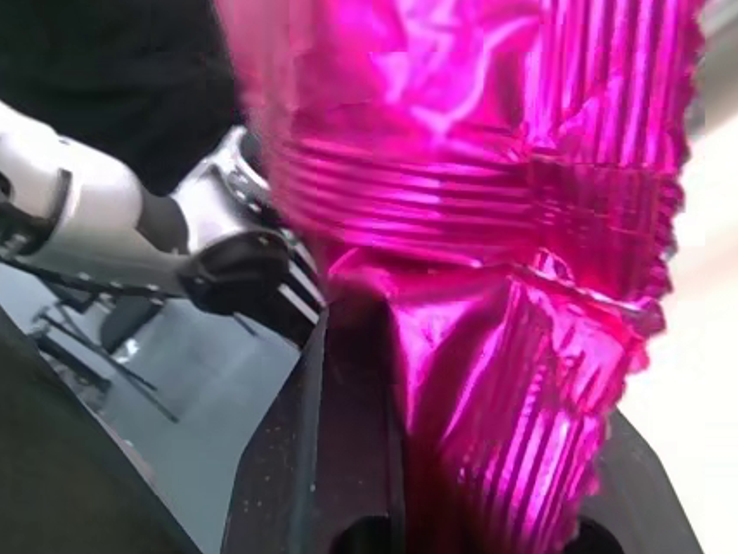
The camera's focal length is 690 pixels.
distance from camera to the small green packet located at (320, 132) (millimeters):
not in frame
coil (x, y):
no coil in view
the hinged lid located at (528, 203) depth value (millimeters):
no hinged lid visible
the pink foil located at (510, 352) z-depth (millimeters):
63
